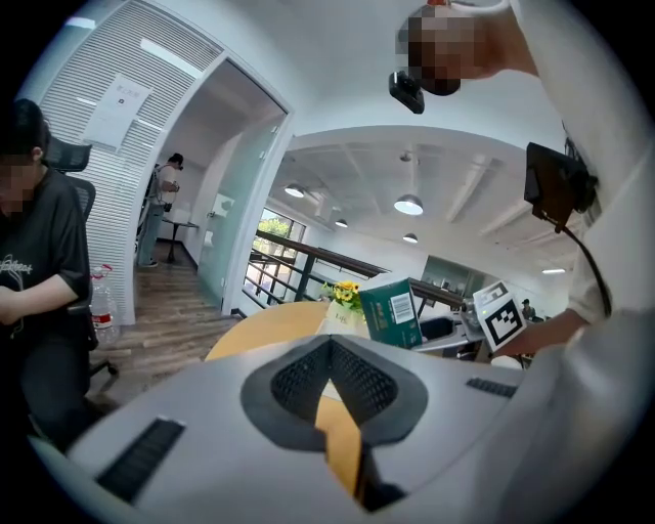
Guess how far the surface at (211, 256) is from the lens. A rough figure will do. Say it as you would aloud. one hundred forty-eight centimetres
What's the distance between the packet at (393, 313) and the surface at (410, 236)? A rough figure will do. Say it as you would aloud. five hundred thirty-five centimetres
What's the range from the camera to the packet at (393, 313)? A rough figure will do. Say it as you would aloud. twenty centimetres
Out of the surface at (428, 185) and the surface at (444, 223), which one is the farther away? the surface at (444, 223)
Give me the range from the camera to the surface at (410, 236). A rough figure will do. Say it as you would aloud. four hundred seventy-five centimetres
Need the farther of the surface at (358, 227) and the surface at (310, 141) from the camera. the surface at (358, 227)
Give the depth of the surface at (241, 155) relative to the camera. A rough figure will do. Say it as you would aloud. one hundred forty-three centimetres
